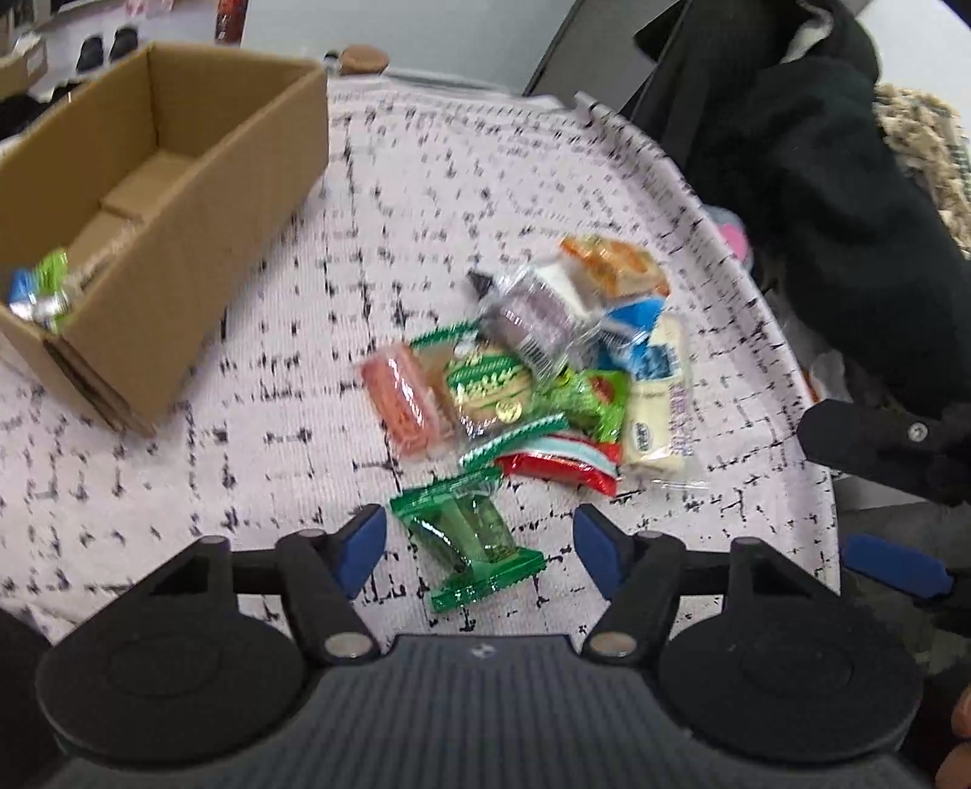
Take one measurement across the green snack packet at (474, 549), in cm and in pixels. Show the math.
Physical size: about 5.4 cm
Edge pixels: (445, 479), (492, 592)
Apparent size = sqrt((492 - 445)^2 + (592 - 479)^2) = 122 px
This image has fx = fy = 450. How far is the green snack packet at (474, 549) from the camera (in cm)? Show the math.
Distance = focal length * physical size / apparent size = 450 * 5.4 / 122 = 19.9 cm
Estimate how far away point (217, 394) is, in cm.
20.1
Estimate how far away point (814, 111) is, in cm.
26.8
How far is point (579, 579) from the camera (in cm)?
22.8
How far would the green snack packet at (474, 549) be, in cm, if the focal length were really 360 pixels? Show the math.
Distance = focal length * physical size / apparent size = 360 * 5.4 / 122 = 15.9 cm
